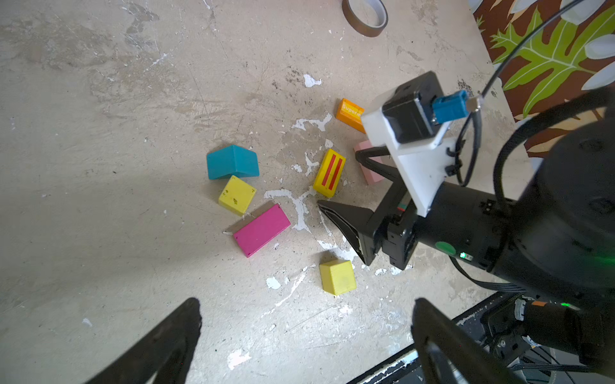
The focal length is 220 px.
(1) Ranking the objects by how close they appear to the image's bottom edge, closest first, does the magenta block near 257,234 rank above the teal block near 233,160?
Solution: yes
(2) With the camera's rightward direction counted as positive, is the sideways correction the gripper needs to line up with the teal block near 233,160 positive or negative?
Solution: negative
